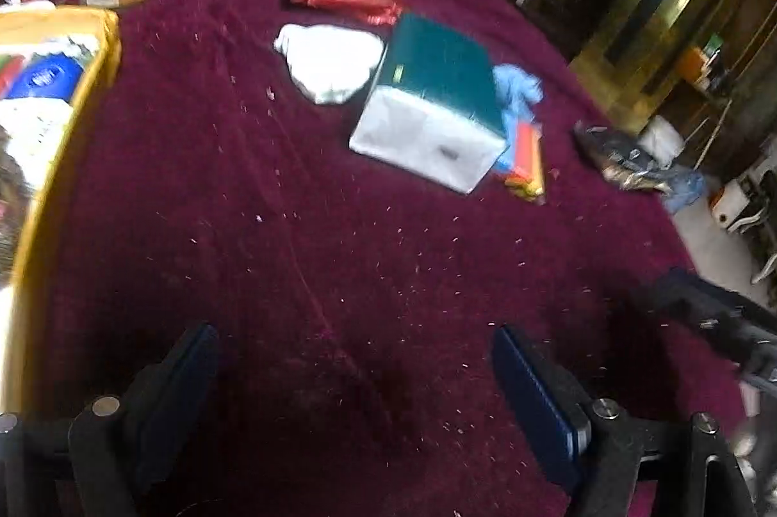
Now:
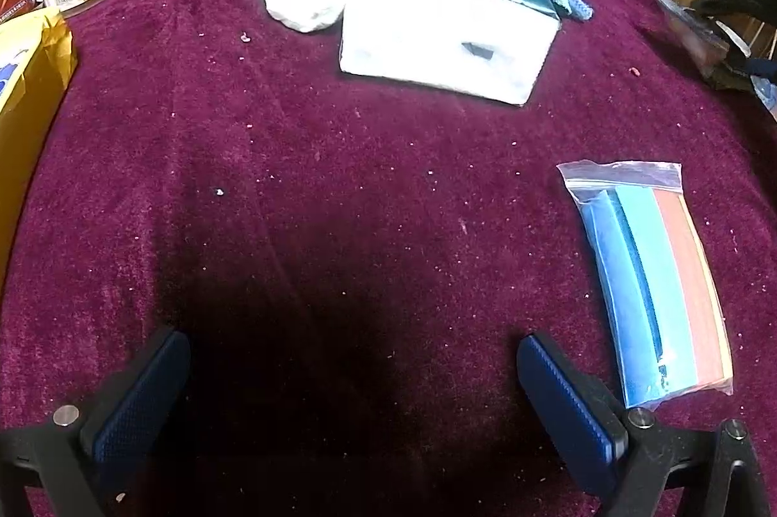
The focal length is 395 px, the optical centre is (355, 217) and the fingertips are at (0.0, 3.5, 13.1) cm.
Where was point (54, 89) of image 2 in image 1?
[101, 90]
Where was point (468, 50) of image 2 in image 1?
[441, 151]
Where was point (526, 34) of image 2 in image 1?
[484, 148]
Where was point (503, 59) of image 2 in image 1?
[463, 162]
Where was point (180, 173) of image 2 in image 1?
[228, 198]
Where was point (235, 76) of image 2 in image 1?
[264, 127]
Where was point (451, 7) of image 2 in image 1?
[438, 121]
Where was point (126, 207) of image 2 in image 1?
[182, 214]
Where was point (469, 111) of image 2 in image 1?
[429, 191]
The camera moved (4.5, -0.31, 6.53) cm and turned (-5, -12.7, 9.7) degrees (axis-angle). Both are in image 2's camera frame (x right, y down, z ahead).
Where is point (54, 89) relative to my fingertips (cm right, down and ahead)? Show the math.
Match in image 1: (101, 90)
Lens distortion: too large to triangulate
Estimated depth ≈ 16.9 cm
Right of the camera ≈ -17.3 cm
Down from the camera ≈ -7.4 cm
From the fingertips = (right, down, depth) - fingertips = (-17.3, -7.4, 16.9) - (0.0, 3.5, 13.1) = (-17.3, -10.9, 3.8) cm
Between the fingers? no
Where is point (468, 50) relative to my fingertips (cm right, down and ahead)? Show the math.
Match in image 1: (441, 151)
Lens distortion: too large to triangulate
Estimated depth ≈ 15.1 cm
Right of the camera ≈ 4.8 cm
Down from the camera ≈ -7.1 cm
From the fingertips = (right, down, depth) - fingertips = (4.8, -7.1, 15.1) - (0.0, 3.5, 13.1) = (4.8, -10.6, 2.0) cm
Between the fingers? no
